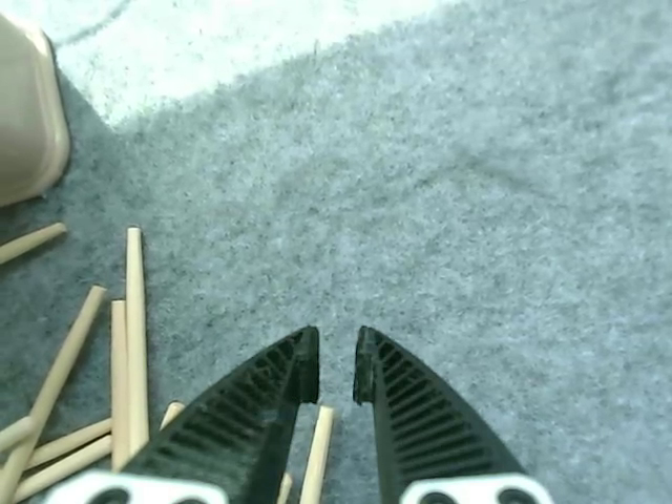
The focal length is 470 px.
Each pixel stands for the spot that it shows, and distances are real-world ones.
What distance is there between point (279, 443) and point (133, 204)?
0.363 feet

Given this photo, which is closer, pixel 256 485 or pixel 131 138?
pixel 256 485

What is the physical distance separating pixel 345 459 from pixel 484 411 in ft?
0.15

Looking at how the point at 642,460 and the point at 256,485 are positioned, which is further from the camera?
the point at 642,460

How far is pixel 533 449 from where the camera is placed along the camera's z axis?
0.14 metres

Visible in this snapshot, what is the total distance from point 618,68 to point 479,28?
0.05 meters

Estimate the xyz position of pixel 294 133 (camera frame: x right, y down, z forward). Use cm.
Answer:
(-1.9, -4.1, 16.4)

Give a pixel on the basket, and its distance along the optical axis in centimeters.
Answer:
(26,117), 16.0 centimeters

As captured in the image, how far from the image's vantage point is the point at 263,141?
165mm

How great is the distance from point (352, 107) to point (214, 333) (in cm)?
9.0

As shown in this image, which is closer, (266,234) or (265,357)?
(265,357)

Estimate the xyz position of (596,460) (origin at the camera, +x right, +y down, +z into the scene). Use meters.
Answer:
(0.073, 0.061, 0.140)

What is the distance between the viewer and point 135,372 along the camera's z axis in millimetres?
154

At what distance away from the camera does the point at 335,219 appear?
159mm

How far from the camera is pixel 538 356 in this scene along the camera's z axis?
145 millimetres

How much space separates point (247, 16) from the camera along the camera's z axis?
0.17 m

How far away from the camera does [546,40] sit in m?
0.16

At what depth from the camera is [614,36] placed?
0.15 metres
